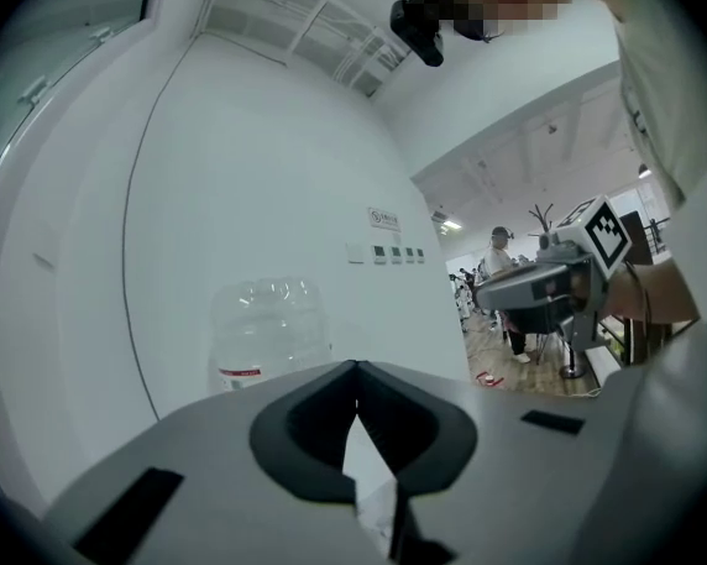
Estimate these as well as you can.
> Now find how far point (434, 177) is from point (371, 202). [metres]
0.93
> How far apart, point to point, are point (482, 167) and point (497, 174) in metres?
0.74
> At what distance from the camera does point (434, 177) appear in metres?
1.45
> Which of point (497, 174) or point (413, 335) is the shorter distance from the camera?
point (413, 335)
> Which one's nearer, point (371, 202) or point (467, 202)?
point (371, 202)
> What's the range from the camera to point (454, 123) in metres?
1.06
